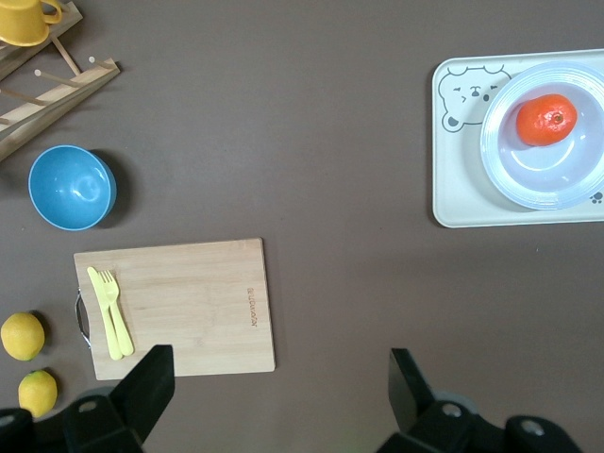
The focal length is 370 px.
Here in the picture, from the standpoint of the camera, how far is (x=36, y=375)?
2.146ft

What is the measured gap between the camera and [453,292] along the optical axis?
2.051 ft

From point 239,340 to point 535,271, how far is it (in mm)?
521

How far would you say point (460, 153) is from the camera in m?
0.591

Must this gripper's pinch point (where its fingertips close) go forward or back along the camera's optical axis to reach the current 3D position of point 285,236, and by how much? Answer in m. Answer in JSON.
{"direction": "forward", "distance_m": 0.460}

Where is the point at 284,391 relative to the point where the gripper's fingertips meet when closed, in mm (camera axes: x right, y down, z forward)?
(-27, 230, 499)

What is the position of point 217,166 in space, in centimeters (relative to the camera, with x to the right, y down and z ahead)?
(-14.6, -10.7, 61.2)

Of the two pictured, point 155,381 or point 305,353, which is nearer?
point 155,381

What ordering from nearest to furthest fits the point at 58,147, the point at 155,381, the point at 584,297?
the point at 155,381
the point at 58,147
the point at 584,297

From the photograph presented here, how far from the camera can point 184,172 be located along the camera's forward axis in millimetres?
615

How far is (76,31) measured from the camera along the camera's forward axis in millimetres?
591

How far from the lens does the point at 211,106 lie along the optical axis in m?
0.599

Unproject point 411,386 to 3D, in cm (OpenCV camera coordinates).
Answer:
(3.5, 5.1, 12.0)

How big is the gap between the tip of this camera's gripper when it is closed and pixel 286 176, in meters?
0.471

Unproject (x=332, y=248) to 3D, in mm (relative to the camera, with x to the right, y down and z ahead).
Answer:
(47, 31, 624)

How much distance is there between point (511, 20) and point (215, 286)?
63.8 cm

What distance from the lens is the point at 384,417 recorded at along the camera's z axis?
664 mm

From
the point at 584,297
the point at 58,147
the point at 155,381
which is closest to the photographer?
the point at 155,381

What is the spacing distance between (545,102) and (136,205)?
2.176 ft

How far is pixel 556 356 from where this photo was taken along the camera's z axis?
24.89 inches

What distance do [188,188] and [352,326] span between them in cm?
37.0

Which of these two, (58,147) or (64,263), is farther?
(64,263)

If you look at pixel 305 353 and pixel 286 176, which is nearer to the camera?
pixel 286 176

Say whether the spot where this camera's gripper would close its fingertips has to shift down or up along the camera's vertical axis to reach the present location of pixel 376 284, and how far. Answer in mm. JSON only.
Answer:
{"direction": "down", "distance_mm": 31}

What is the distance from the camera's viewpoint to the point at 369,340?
0.644 meters

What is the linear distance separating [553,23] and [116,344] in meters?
0.891

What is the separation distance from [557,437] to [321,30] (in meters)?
0.608
